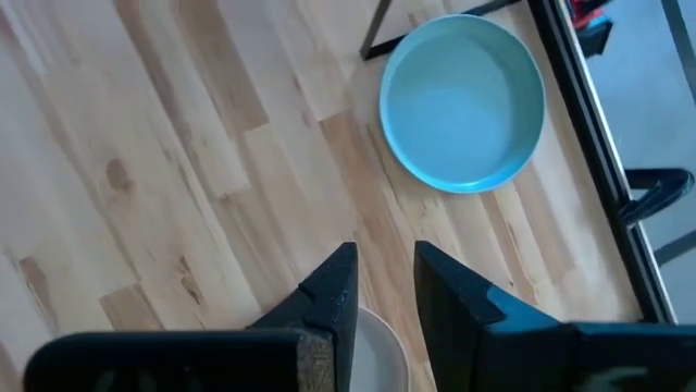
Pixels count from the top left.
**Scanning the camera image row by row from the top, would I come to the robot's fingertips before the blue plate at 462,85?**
No.

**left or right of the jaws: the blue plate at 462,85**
Right.

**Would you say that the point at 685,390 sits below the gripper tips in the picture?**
Yes.

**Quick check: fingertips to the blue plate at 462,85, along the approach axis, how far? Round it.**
31 centimeters.

